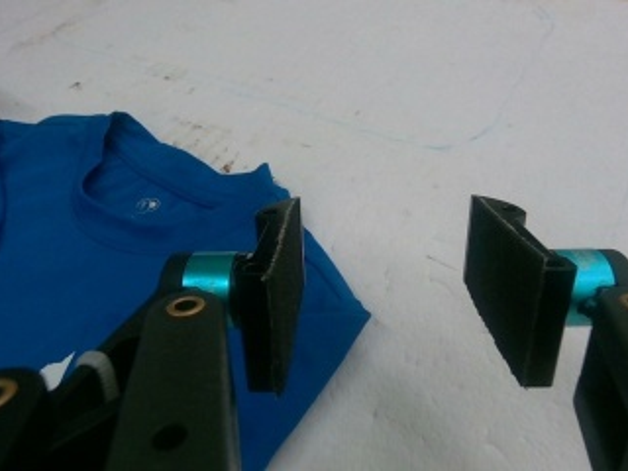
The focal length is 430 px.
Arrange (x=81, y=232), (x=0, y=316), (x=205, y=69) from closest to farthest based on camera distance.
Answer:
(x=0, y=316) → (x=81, y=232) → (x=205, y=69)

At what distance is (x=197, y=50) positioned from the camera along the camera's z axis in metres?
0.341

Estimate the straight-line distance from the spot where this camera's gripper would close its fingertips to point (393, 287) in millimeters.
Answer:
69

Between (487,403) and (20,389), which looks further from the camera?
(487,403)

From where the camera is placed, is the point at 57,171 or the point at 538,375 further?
the point at 57,171

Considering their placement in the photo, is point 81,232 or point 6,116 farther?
point 6,116

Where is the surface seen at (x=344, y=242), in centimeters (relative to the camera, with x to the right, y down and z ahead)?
(1.4, 0.3, 19.5)

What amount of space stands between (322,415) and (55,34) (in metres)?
0.432

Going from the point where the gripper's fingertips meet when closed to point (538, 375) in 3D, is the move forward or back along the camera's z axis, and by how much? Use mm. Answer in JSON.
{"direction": "back", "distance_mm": 30}

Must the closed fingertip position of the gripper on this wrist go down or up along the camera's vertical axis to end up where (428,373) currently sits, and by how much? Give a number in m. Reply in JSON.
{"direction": "down", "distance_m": 0.044}

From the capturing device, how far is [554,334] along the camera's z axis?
77mm

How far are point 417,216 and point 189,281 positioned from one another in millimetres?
136

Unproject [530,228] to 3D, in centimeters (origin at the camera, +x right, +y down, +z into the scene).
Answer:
(9.6, -0.3, 18.2)

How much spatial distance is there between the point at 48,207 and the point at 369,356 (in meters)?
0.195

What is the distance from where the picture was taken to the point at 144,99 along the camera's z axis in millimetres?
307

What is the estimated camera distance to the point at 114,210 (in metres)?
0.226

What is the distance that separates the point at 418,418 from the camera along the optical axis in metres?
0.143

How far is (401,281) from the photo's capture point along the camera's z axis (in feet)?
0.581

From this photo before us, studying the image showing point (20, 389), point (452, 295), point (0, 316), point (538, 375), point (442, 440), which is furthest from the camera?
point (0, 316)

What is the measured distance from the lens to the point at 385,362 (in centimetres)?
15.7

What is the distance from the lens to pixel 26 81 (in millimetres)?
355

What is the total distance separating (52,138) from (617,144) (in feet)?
1.065

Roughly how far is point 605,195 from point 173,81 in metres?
0.284

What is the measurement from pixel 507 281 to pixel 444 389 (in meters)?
0.074

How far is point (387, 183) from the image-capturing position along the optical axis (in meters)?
0.214

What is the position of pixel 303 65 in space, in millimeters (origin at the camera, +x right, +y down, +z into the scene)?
(-7, -119, 300)

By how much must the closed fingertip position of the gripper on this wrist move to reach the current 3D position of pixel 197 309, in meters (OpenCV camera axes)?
(-0.036, 0.006, -0.039)
